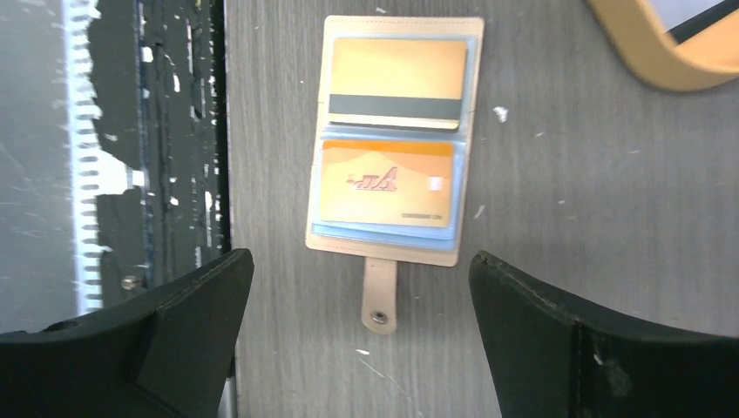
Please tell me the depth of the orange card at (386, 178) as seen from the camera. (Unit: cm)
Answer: 24.5 cm
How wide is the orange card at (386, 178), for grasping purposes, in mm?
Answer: 53 mm
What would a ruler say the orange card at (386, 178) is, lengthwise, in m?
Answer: 0.085 m
